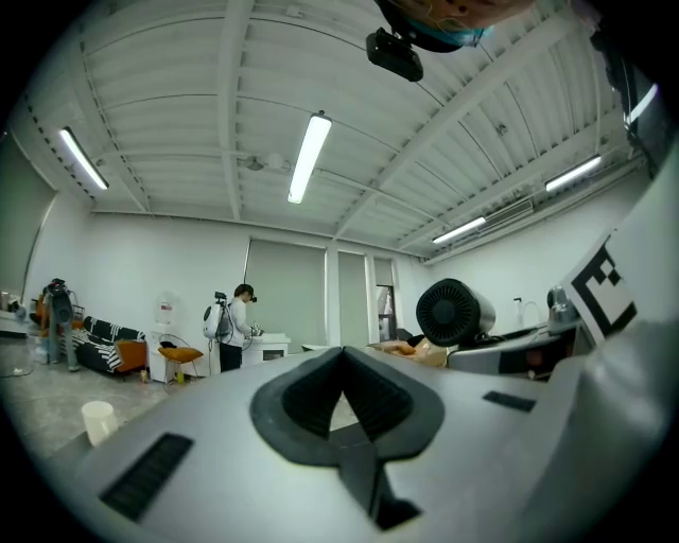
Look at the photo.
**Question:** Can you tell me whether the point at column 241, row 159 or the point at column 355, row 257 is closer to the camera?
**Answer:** The point at column 241, row 159

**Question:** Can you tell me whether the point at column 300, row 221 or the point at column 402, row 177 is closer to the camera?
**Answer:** The point at column 402, row 177

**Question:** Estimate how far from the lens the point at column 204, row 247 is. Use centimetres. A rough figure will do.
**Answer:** 223 cm

